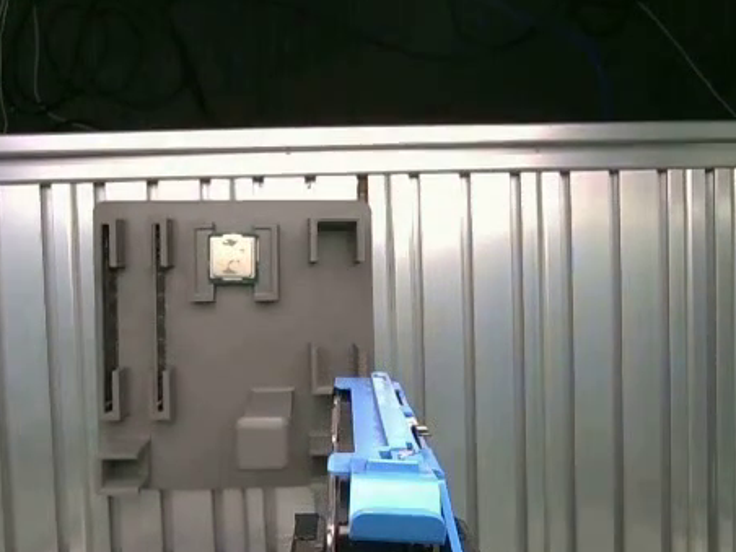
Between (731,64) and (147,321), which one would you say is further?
(731,64)

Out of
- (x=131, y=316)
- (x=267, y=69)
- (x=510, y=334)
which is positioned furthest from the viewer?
(x=267, y=69)

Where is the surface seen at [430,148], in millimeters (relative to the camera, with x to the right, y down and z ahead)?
(48, -99, 506)

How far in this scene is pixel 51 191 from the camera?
47.9 cm

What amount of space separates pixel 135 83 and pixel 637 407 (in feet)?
3.79

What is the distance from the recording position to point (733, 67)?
1.42m

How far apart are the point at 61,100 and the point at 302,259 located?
104.9cm

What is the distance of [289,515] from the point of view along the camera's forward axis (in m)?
0.49

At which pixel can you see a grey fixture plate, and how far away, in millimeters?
(233, 346), 483 millimeters

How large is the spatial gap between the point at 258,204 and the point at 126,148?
0.11 m

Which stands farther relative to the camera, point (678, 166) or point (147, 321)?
point (678, 166)

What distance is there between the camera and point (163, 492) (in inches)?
19.18

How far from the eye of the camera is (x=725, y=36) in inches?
55.70

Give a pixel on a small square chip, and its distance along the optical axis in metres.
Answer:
[233,258], 0.471 metres

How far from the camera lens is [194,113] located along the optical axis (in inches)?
51.66

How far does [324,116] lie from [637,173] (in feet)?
2.97

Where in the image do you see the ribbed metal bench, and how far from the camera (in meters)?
[609,383], 0.519 meters

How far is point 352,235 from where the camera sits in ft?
1.61

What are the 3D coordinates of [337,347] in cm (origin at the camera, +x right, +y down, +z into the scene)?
(-2.3, 5.5, 49.1)

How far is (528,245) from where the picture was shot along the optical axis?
0.51 m

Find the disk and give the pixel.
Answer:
(386, 508)
